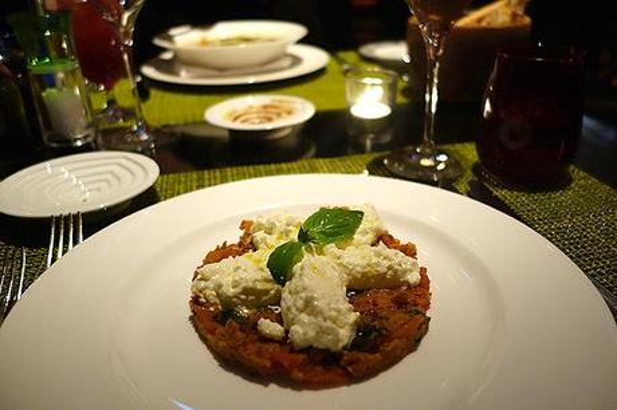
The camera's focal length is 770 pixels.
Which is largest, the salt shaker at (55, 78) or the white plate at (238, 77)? The white plate.
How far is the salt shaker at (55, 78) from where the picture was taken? 750 mm.
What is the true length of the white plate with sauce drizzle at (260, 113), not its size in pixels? 112 mm.
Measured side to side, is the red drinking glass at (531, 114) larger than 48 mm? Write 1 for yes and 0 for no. 1
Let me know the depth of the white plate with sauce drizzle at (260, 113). 789 mm.
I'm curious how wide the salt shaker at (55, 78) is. 50 mm.
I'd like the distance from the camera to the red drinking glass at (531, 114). 655 mm.
